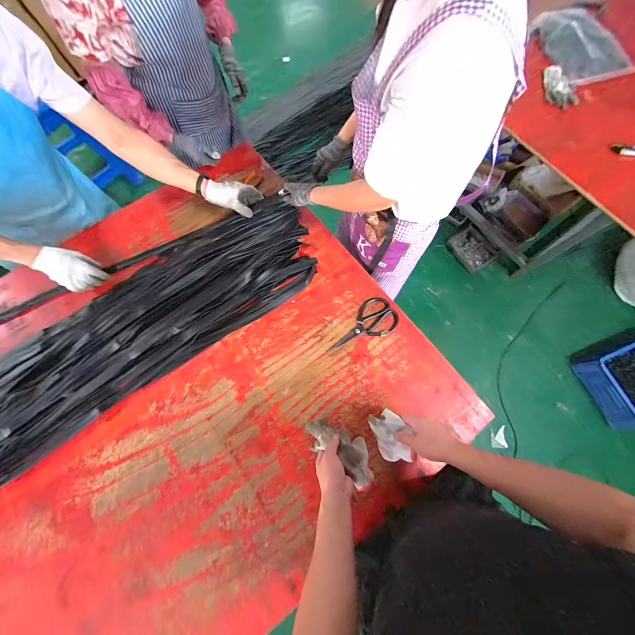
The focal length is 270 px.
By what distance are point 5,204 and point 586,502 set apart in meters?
1.33

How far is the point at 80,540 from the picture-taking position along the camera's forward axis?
2.121ft

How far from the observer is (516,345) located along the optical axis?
1.51 m

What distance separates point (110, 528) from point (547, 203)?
2.53 meters

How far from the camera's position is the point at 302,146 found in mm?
1970

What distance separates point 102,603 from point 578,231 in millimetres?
2527

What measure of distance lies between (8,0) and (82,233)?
5.932 ft

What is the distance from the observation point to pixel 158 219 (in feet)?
3.03

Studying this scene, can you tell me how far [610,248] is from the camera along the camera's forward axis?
1.49 metres

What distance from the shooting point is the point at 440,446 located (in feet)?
1.76

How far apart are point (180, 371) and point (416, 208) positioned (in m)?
0.76

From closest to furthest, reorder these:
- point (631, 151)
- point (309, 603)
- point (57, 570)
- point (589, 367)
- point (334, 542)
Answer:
1. point (309, 603)
2. point (334, 542)
3. point (57, 570)
4. point (631, 151)
5. point (589, 367)

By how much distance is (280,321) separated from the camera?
2.610 feet

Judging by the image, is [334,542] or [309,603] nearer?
[309,603]

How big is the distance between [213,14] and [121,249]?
787mm

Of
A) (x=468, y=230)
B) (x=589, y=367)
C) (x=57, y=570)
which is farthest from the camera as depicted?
(x=468, y=230)

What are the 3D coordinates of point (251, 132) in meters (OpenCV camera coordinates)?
(-0.488, -1.367, 2.013)

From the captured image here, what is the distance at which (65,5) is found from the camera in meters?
0.58

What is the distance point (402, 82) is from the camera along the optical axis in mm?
413

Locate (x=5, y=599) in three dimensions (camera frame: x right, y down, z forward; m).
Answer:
(-0.710, 0.644, 0.619)

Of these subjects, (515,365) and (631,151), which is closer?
(631,151)

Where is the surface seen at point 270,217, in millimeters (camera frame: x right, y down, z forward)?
(-146, -312, 845)

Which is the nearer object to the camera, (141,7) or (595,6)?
(141,7)
